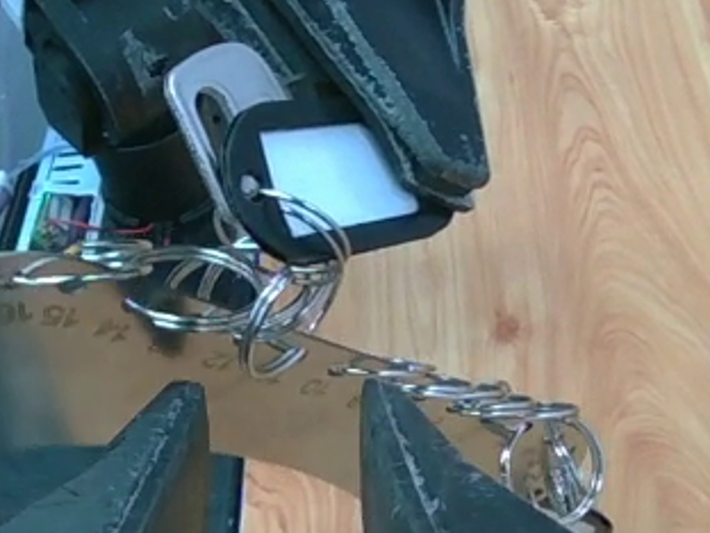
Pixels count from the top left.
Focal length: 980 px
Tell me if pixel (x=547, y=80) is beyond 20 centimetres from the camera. Yes
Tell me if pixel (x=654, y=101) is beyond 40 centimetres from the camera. Yes
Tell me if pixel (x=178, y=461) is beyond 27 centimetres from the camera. No
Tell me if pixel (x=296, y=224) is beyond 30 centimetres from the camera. No
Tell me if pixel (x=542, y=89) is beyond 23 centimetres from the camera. Yes
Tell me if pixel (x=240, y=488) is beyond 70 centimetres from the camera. No
